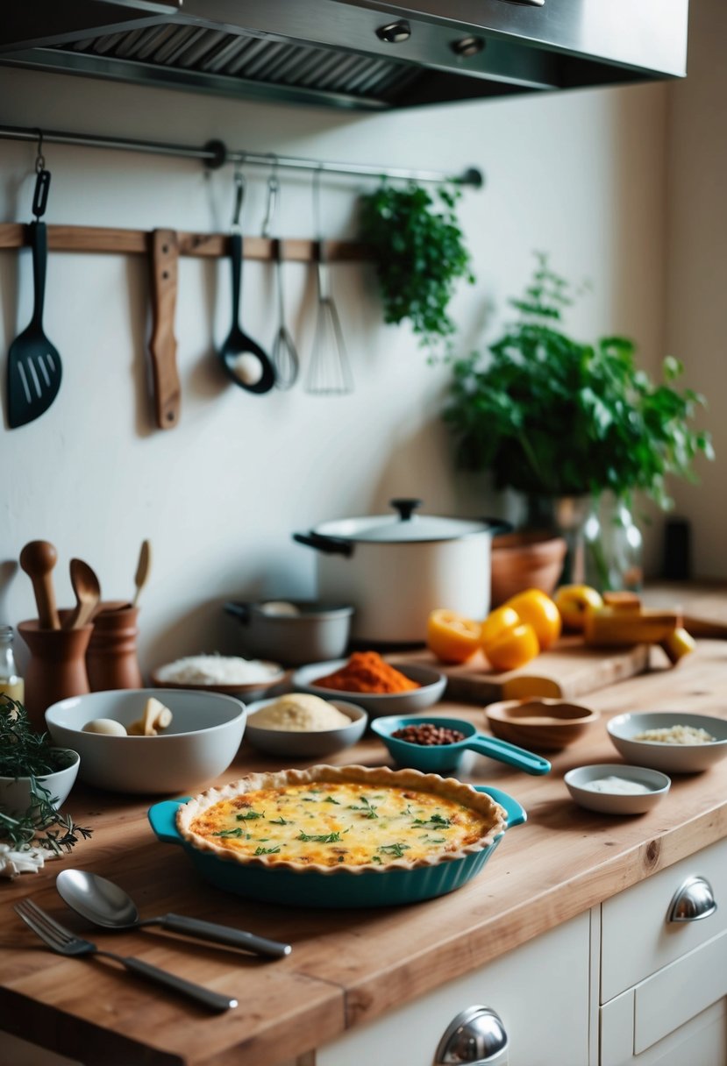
Query: What does the metal whisk at (281,337) measure lengthwise in centimetres? A rough figure will do. Spell it out.
Result: Twenty-eight centimetres
Query: Camera distance of the metal fork in centimetres? A rough figure will do. Spell it out.
Result: One hundred forty centimetres
Query: Next: overall length of the hanging kitchen utensil at (33,341). Answer in centimetres. A rough figure will do. Spell it out.
Result: Twenty-nine centimetres
